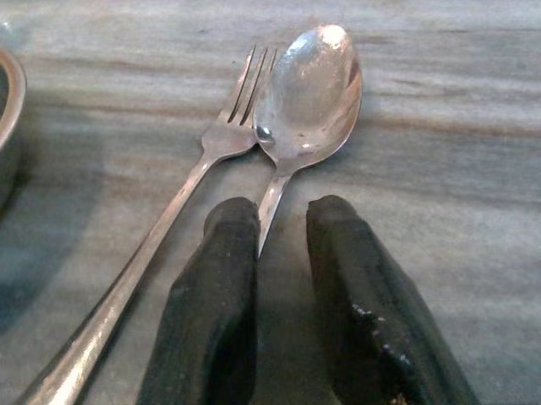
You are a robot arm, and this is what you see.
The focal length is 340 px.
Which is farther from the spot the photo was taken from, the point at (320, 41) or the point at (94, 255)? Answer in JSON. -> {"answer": "point at (320, 41)"}
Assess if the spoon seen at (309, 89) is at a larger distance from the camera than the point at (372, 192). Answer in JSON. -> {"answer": true}
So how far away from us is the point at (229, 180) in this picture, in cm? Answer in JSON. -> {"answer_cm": 12.2}
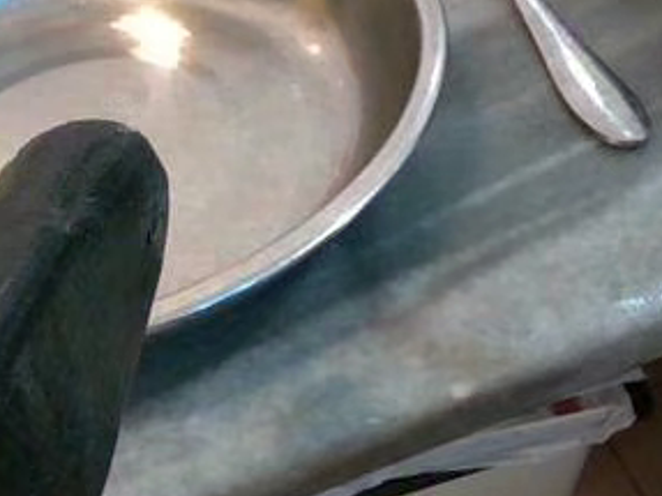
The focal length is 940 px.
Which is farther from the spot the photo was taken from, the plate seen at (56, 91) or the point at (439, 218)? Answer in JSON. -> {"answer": "plate seen at (56, 91)"}
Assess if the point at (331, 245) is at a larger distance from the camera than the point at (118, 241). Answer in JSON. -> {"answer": true}
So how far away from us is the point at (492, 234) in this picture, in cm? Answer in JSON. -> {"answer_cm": 19.6}
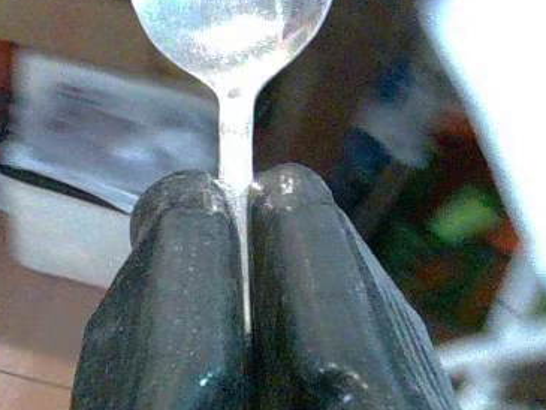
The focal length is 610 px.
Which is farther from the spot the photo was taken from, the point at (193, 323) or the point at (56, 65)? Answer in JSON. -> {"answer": "point at (56, 65)"}
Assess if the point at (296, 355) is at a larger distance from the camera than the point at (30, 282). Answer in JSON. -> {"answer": false}
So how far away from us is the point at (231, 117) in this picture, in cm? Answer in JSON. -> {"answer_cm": 11.2}
